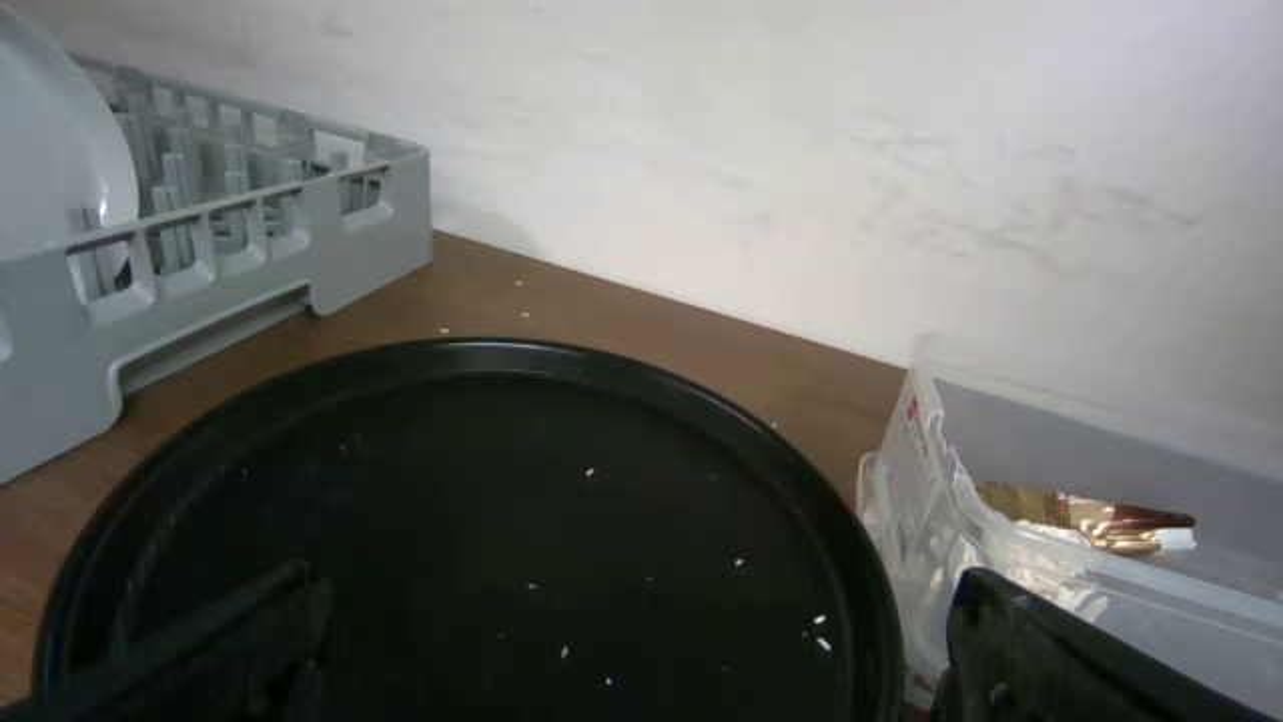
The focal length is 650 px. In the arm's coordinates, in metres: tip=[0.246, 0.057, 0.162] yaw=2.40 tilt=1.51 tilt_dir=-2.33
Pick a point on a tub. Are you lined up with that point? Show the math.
Tub: at (1123, 462)
Where the gripper would land if lowered vertically: below the image
Gap right in the image: about 0.323 m
Gap up in the image: about 0.253 m
Image right, in the arm's axes = (cos(yaw), sin(yaw)) = (cos(2.40), sin(2.40)) = (-0.737, 0.675)
Image up, in the arm's axes = (-sin(yaw), cos(yaw)) = (-0.675, -0.737)
Move = gap right * image right + gap up * image up = 0.323 * (-0.737, 0.675) + 0.253 * (-0.675, -0.737) = (-0.409, 0.032) m
Target = tip + move = (0.246, 0.057) + (-0.409, 0.032) = (-0.163, 0.089) m
Distance to move = sqrt((-0.409)^2 + 0.032^2) = 0.410 m
Lined up (within 0.02 m)? 0.410 >= 0.02, so no
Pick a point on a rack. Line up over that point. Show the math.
Rack: at (263, 201)
Where the gripper would land if lowered vertically: below the image
Gap right in the image: about -0.228 m
Gap up in the image: about 0.341 m
Image right, in the arm's axes = (cos(yaw), sin(yaw)) = (cos(2.40), sin(2.40)) = (-0.737, 0.675)
Image up, in the arm's axes = (-sin(yaw), cos(yaw)) = (-0.675, -0.737)
Move = gap right * image right + gap up * image up = -0.228 * (-0.737, 0.675) + 0.341 * (-0.675, -0.737) = (-0.062, -0.405) m
Target = tip + move = (0.246, 0.057) + (-0.062, -0.405) = (0.184, -0.348) m
Distance to move = sqrt((-0.062)^2 + (-0.405)^2) = 0.410 m
Lined up before moving (within 0.02 m)? 0.410 >= 0.02, so no
